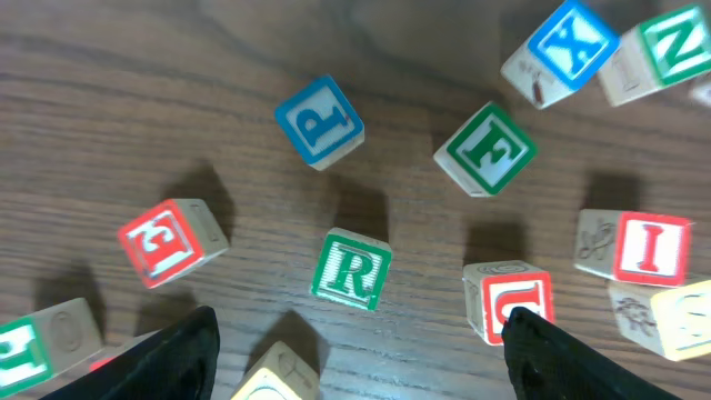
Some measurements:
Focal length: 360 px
What's the camera depth reading for the spot at pixel (127, 20), in millimetres?
187
I want to know how far the spot at pixel (466, 19) is from the camera. Answer in millimetres.
184
Is the spot at pixel (562, 57) nearer the camera than the spot at pixel (281, 340), or is it the reverse?
spot at pixel (562, 57)
